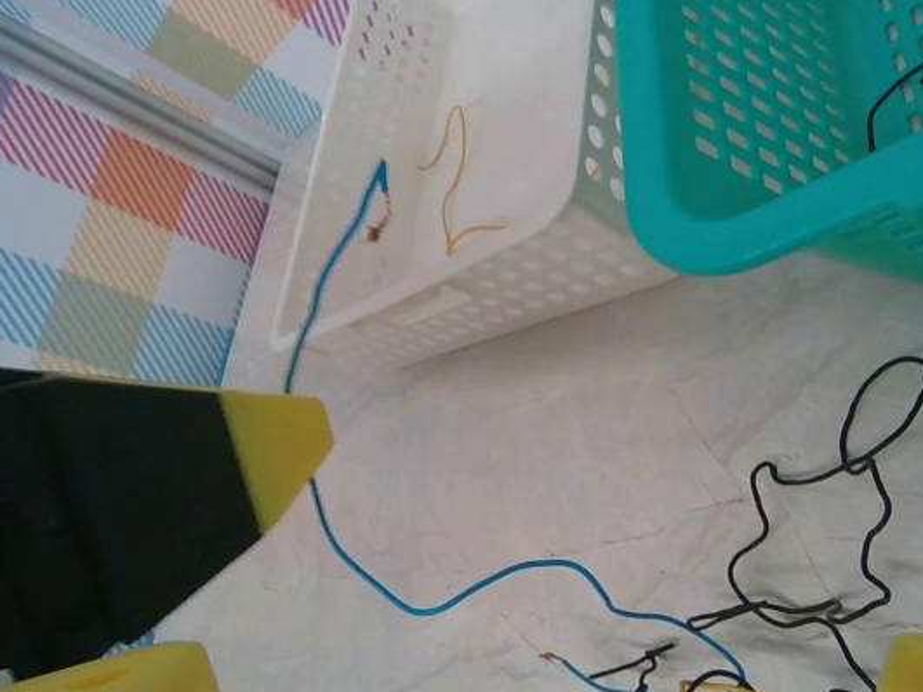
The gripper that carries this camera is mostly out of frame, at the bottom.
Q1. Would a move to the left bring the gripper in line with the teal basket at column 748, row 93?
A1. No

Q2. How far is it, along the gripper's heading, from the fingertips to the white basket at column 529, row 65?
A2. 425 millimeters

Q3. How much lateral travel brings the tool tip in line with the white basket at column 529, row 65?
A3. 7 millimeters to the left

